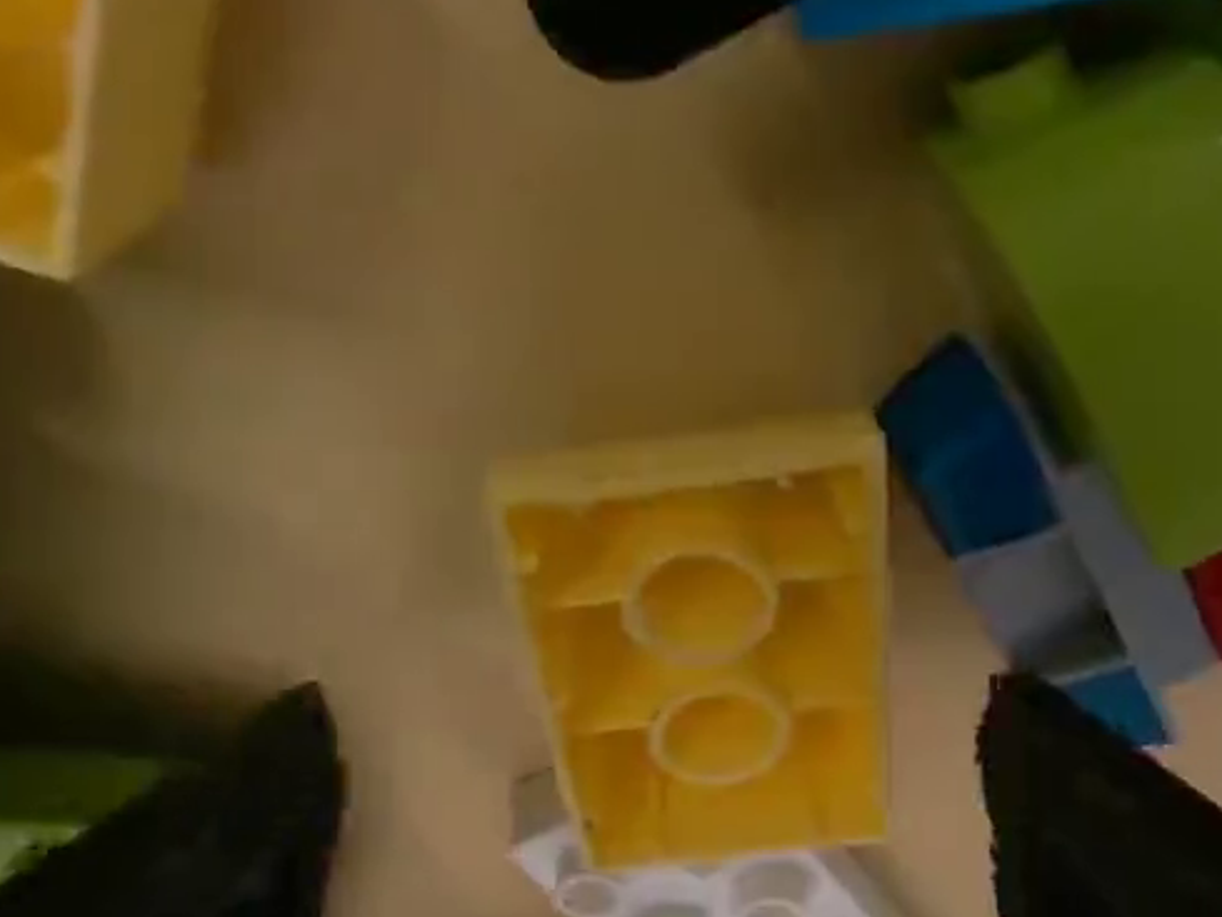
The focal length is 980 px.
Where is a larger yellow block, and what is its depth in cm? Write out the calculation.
Position in the image: (695, 575)
Endpoints: (537, 666), (885, 625)
Size in the image = √((885 - 537)² + (666 - 625)²) = 350 px
True size ≈ 3.3 cm
Distance = focal length × true size / size in the image = 980 × 3.3 / 350 = 9.2 cm
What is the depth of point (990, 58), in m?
0.088
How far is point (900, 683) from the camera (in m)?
0.124
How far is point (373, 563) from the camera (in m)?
0.113
